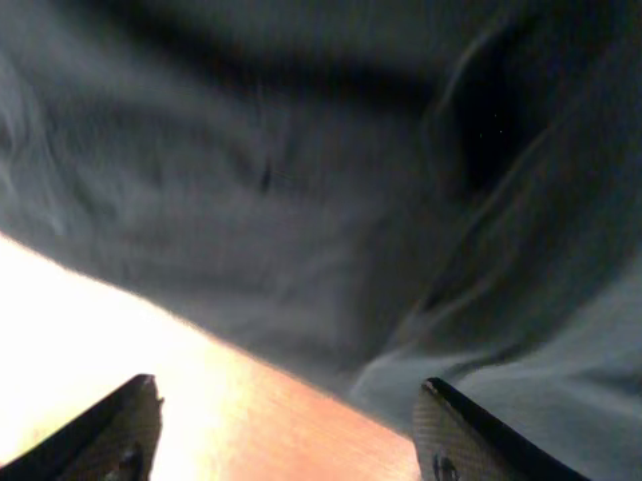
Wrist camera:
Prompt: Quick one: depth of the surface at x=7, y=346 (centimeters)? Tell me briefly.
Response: The depth of the surface at x=7, y=346 is 25.4 cm.

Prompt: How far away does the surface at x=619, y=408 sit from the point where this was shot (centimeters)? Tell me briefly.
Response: In camera coordinates, the surface at x=619, y=408 has a depth of 13.2 cm.

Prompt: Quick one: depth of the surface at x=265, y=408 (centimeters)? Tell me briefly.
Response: The distance between the lens and the surface at x=265, y=408 is 18.5 cm.

